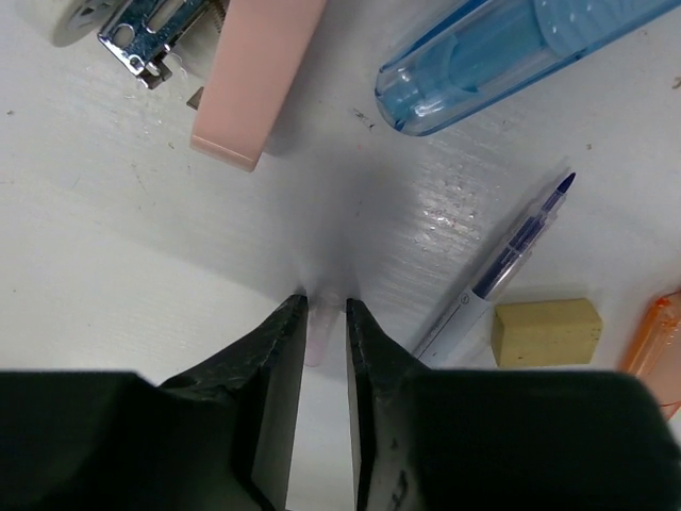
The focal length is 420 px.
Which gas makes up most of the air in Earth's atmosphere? Nitrogen makes up most of the air.
am i right that the orange marker at <659, 341> is further from camera than the point at <256, 75>
True or false? true
The tan eraser at <545, 333> vs the point at <399, 35>: how much deeper into the scene is the first? I need it in cm. Tell me briefly. Depth difference is 4.3 cm.
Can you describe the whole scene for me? Two black gripper fingers reach in from the bottom over a scuffed white surface, with a small pale pinkish piece between their tips. Around them are a pink and metal object, a translucent blue item, a slim pen with a dark blue tip, a tan block and a translucent orange item at the edge.
Find the real distance, not the image one, between the thin blue pen at <511, 250> and the orange marker at <659, 341>. I need it in cm. Tell me briefly. Somewhere around 6.6 cm.
For this image, is the point at <265, 445> less than 4.3 cm away from the camera? True or false? false
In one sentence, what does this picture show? It shows a black gripper over a white surface with a small pale piece between its fingertips and several stationery-like items nearby.
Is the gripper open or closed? Nearly closed
